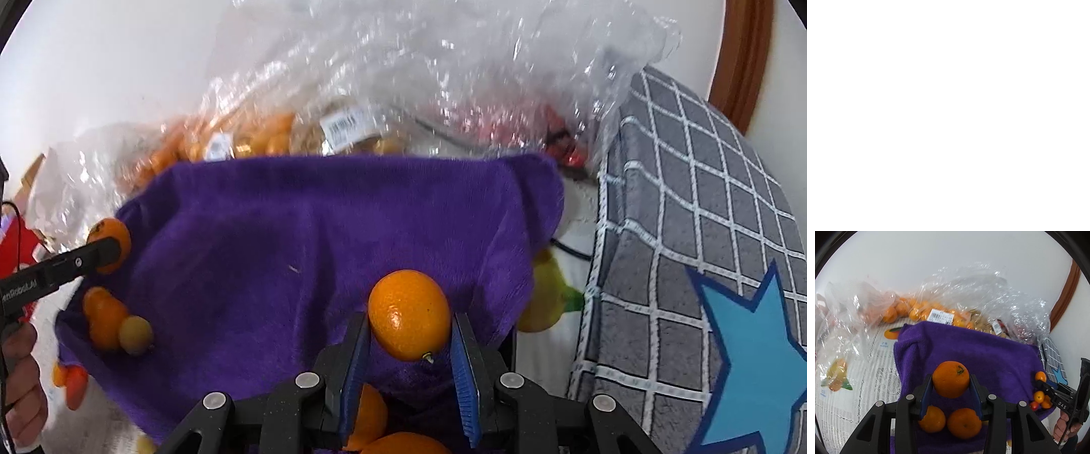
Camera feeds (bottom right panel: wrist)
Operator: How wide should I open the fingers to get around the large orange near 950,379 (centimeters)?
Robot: 4.0
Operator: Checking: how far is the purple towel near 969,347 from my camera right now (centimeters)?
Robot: 22.5
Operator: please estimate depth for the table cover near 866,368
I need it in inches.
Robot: 5.3
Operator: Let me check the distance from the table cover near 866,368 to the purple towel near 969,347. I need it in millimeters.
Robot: 206
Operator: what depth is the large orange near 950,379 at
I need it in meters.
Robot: 0.102
